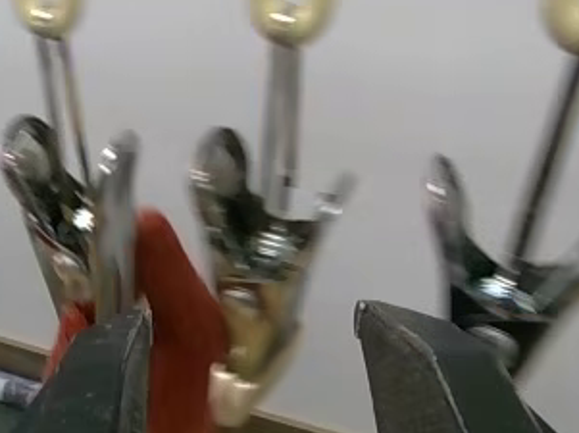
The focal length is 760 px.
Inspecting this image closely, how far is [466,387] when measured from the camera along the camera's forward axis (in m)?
0.077

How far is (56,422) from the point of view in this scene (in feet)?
0.228

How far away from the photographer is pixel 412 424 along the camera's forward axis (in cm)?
8.5

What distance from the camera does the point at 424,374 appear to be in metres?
0.082

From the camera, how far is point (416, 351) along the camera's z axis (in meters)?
0.086
